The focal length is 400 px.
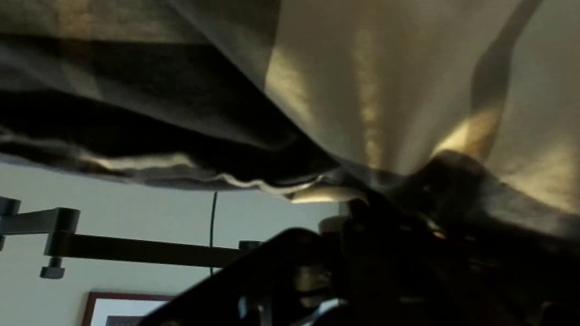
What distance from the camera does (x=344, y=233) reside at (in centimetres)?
12.5

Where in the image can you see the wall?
[12,306]

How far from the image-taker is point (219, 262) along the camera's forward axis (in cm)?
58.4

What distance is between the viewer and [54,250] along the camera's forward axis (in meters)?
0.418

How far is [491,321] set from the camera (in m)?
0.078

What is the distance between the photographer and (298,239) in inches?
4.67

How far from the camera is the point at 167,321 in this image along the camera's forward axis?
88 mm

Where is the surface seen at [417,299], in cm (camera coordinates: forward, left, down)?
(10.0, -3.2, 3.4)

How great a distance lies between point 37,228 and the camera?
0.464 meters

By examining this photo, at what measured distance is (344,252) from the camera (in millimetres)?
109
